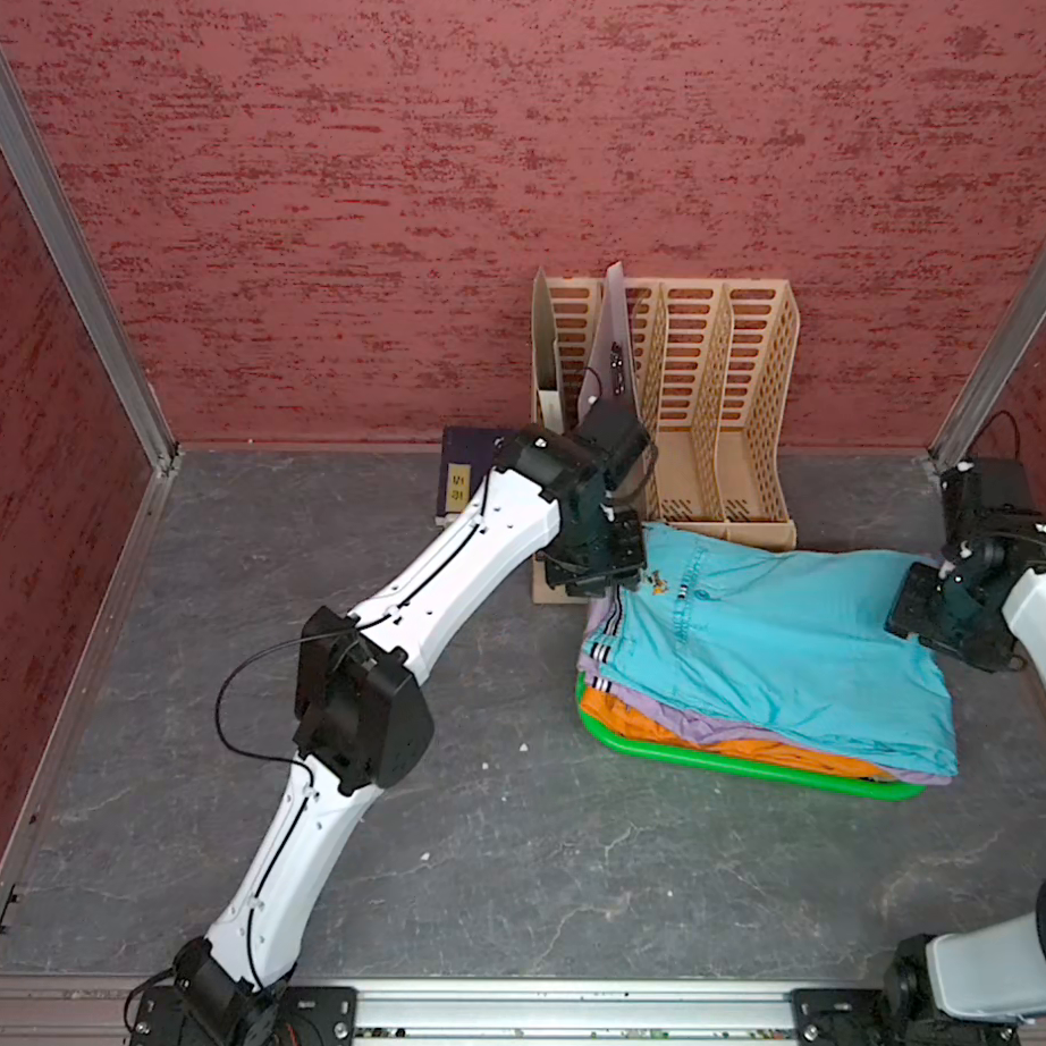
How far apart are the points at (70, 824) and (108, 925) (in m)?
0.122
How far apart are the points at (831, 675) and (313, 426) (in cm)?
80.4
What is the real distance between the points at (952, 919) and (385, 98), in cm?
103.3
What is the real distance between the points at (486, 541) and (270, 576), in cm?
55.6
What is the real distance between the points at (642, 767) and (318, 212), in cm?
74.6
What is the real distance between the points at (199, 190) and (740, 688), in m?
0.823
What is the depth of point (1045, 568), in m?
0.553
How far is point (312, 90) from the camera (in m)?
0.862
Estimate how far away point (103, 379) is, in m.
1.114
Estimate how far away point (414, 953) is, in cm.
80.5
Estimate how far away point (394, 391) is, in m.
1.192
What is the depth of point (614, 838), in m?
0.876
